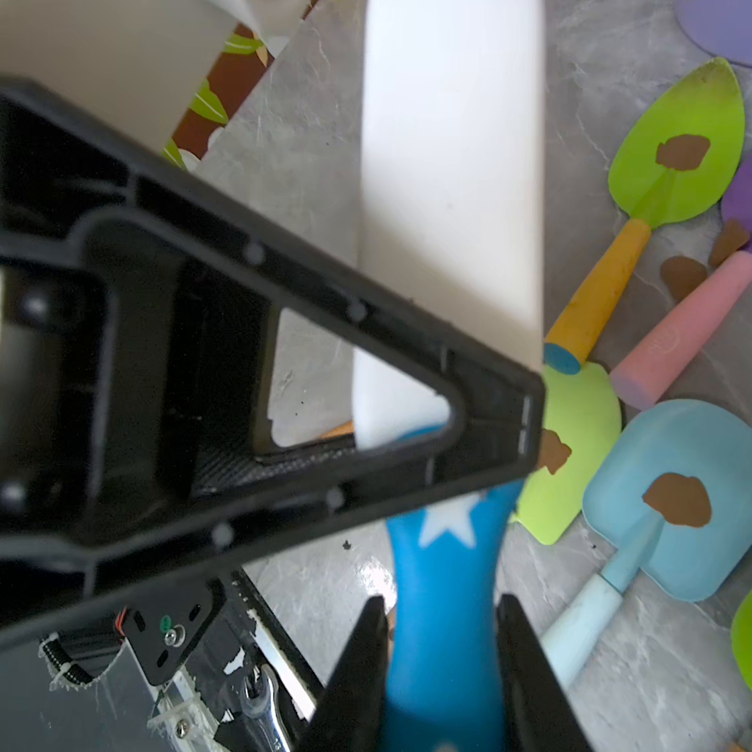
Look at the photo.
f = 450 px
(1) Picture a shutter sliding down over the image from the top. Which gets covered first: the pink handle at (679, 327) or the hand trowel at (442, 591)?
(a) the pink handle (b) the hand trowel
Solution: a
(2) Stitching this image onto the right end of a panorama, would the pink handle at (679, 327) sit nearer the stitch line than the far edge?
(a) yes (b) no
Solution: b
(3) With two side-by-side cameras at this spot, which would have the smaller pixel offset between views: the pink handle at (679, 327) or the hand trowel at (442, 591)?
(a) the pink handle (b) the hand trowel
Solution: a
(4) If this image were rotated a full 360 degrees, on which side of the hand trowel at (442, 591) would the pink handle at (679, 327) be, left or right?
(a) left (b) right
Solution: b
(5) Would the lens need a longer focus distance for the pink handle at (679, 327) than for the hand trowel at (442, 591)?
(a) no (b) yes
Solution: b
